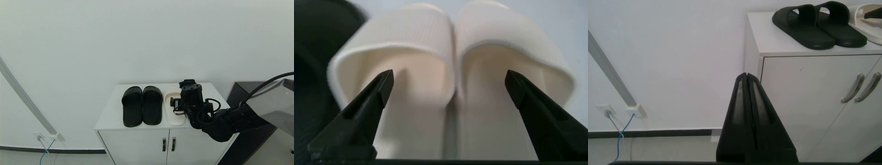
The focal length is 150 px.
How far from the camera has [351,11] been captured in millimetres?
193
